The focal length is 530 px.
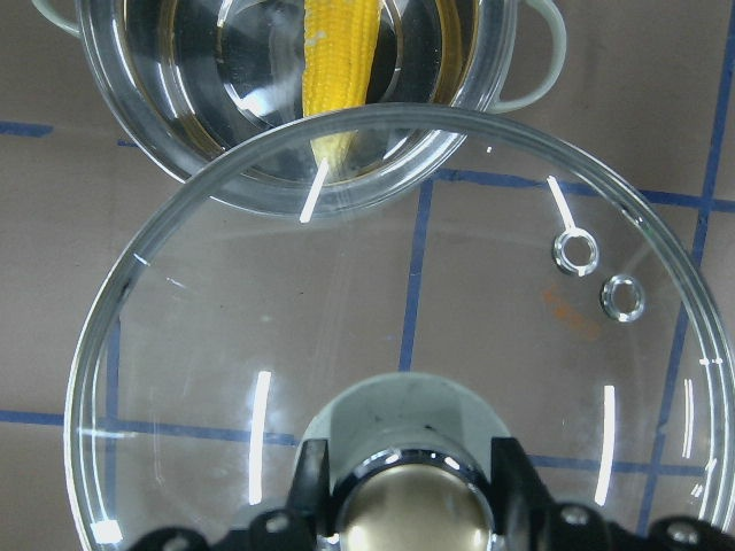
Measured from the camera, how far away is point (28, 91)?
414 millimetres

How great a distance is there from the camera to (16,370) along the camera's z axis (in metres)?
0.442

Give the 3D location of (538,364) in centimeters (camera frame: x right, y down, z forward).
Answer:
(14.3, 7.6, 45.5)

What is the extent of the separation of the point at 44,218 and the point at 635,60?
491mm

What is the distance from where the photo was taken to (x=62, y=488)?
1.495 ft

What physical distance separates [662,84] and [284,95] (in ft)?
0.992

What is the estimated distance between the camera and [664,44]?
42.6 centimetres

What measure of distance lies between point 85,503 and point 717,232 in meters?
0.484

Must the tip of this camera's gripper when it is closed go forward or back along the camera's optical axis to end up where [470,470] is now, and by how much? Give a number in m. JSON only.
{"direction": "back", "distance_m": 0.022}

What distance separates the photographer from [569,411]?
0.460 m

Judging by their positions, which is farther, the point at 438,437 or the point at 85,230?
the point at 85,230

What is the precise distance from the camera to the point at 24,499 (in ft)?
1.495

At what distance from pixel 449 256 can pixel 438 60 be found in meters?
0.152

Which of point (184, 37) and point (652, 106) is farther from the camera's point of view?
point (652, 106)

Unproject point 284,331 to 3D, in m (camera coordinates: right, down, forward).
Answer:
(-0.066, 0.043, 0.413)

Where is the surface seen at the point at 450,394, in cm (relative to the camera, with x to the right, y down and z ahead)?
(2.4, 3.6, 16.0)

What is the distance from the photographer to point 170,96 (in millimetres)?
338

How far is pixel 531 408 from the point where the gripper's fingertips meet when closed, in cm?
33.0

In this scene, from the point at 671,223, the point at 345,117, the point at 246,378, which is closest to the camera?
the point at 345,117

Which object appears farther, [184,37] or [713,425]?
[184,37]

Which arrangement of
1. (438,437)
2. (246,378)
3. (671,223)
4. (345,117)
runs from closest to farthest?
(438,437) < (345,117) < (246,378) < (671,223)

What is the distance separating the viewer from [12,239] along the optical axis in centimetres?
42.8

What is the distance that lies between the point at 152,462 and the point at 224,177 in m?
0.300

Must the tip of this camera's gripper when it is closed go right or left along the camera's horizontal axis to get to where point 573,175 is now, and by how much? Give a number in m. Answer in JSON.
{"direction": "right", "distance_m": 0.063}

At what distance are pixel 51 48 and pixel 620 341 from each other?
517 mm

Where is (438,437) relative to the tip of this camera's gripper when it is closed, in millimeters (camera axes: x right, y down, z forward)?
(7, -13, -15)

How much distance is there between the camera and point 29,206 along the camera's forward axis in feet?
1.395
